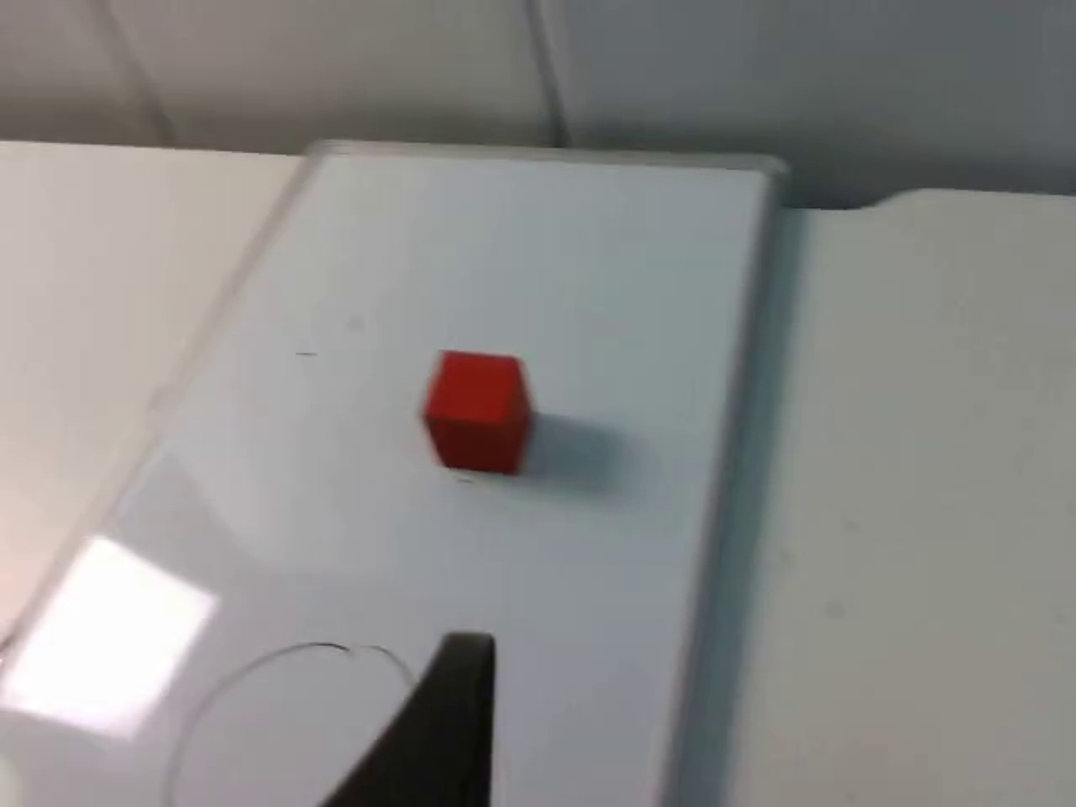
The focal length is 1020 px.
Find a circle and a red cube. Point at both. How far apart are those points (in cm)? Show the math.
Circle: at (290, 723), depth ≈ 53.8 cm
Red cube: at (476, 412), depth ≈ 58.0 cm
Difference across the image ≈ 18.9 cm
Depth difference = 58.0 − 53.8 = 4.2 cm
Total distance = √(difference across the image² + depth difference²) = √(18.9² + 4.2²) = 19.4 cm
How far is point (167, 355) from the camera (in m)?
0.752
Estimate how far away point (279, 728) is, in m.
0.537
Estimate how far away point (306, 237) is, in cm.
80.6
